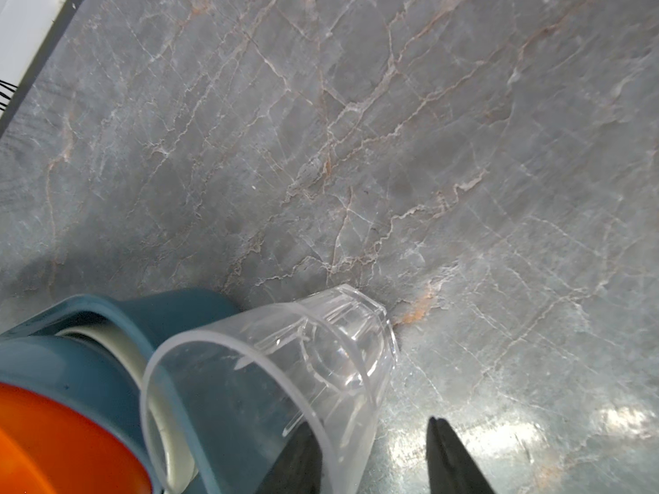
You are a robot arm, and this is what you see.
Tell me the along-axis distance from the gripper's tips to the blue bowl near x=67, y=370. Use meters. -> Around 0.039 meters to go.
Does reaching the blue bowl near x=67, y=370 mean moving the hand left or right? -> Left, that's it.
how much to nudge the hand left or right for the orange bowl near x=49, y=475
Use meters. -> Around 0.122 meters to the left.
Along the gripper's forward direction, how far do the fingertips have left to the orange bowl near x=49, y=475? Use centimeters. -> 0.7 centimeters more.
